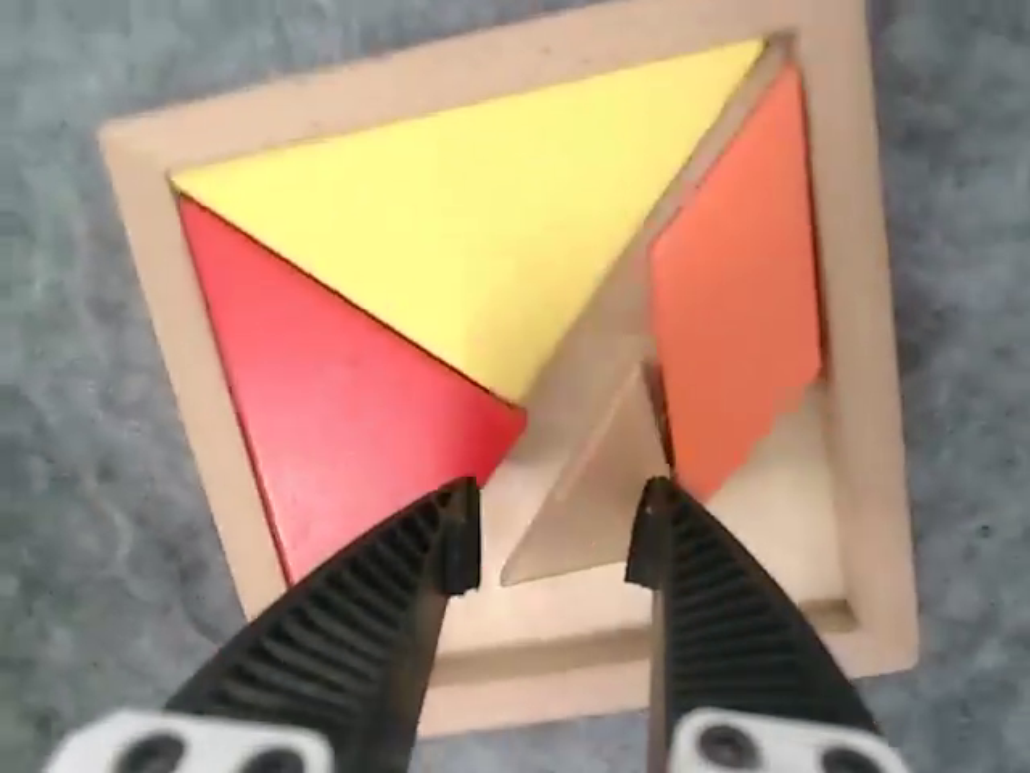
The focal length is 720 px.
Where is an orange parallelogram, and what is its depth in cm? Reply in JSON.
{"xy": [741, 306], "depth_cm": 11.7}
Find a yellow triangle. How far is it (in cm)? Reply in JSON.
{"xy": [483, 226], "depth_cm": 11.8}
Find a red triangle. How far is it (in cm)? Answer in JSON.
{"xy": [338, 403], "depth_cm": 12.6}
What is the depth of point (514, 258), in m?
0.119
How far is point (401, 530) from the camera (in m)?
0.109
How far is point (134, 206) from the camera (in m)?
0.122
